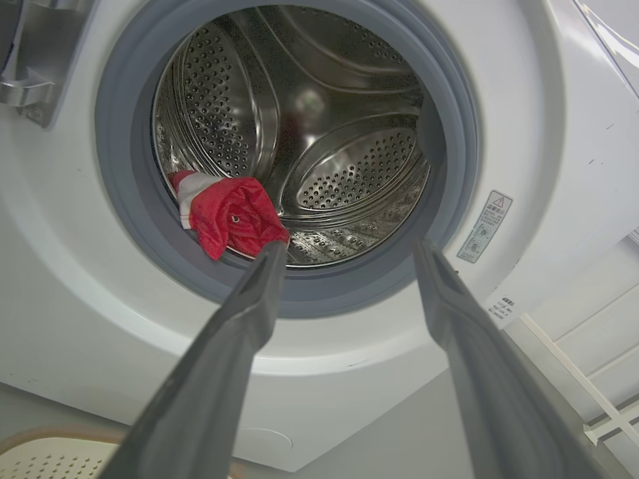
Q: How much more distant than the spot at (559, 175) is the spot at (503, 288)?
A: About 70 millimeters further away.
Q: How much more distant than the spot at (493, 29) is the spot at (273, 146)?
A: About 516 millimeters further away.
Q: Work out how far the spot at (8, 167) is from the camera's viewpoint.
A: Close to 301 millimeters.
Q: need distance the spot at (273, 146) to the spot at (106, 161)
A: Straight line: 474 millimeters.
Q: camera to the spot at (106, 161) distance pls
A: I'd estimate 303 millimeters.
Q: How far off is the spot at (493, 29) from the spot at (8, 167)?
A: Roughly 422 millimeters in a straight line.
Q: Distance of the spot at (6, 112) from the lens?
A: It's 277 millimeters away.
